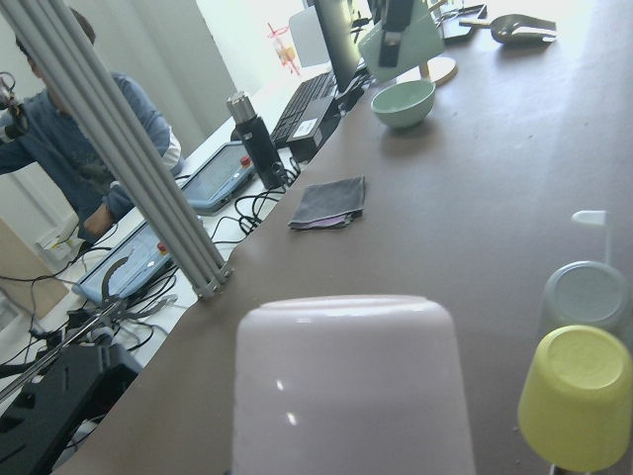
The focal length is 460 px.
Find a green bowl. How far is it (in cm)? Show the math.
Position in the image: (409, 111)
Opposite edges: (373, 110), (433, 100)
Size in pixels = sqrt((433 - 373)^2 + (110 - 100)^2) = 61 px
Real size ≈ 13.7 cm
Depth = focal length * real size / size in pixels = 460 * 13.7 / 61 = 103.3 cm
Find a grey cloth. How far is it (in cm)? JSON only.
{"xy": [326, 202], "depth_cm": 91.9}
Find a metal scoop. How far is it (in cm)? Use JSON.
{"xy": [508, 29], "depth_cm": 111.8}
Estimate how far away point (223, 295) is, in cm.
81.2
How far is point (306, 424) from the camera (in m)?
0.126
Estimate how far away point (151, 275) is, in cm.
108.1
